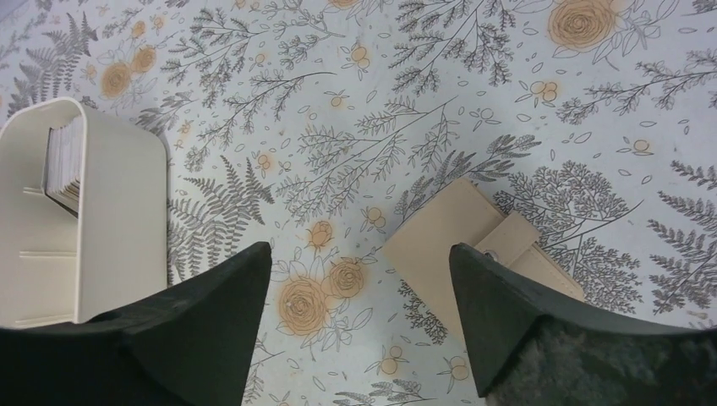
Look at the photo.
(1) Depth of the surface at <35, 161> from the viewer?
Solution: 334 millimetres
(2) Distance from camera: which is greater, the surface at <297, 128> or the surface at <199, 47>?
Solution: the surface at <199, 47>
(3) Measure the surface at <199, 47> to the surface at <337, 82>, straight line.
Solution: 155 millimetres
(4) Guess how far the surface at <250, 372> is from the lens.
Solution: 283 millimetres
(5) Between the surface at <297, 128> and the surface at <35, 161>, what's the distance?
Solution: 251 millimetres
